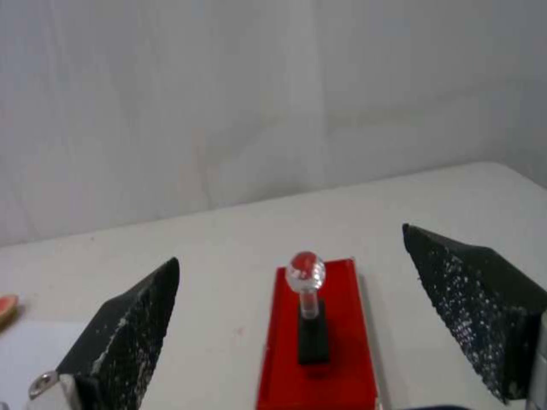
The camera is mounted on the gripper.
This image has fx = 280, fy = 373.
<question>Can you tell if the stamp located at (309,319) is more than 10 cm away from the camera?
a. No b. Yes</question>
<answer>b. Yes</answer>
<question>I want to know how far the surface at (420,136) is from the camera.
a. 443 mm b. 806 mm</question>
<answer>a. 443 mm</answer>
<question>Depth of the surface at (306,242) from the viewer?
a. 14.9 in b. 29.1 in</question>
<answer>a. 14.9 in</answer>
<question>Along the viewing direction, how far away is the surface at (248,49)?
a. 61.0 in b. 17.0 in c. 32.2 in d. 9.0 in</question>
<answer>b. 17.0 in</answer>
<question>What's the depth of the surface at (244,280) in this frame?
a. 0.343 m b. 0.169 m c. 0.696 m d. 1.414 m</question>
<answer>a. 0.343 m</answer>
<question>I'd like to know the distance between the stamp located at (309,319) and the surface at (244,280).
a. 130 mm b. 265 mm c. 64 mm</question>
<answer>a. 130 mm</answer>
